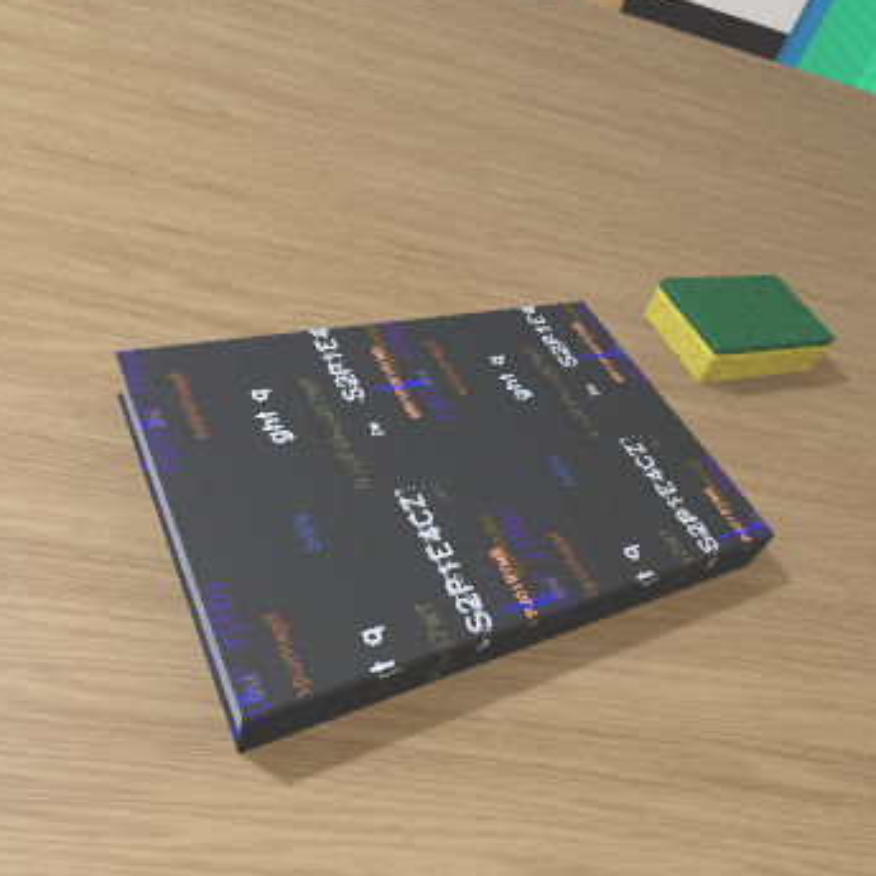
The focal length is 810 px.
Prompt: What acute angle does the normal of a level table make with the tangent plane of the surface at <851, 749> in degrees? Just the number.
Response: 90

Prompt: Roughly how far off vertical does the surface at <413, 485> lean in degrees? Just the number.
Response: 90

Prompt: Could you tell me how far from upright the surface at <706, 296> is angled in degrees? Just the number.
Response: 90

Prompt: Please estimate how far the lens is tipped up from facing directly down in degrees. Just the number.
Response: 46

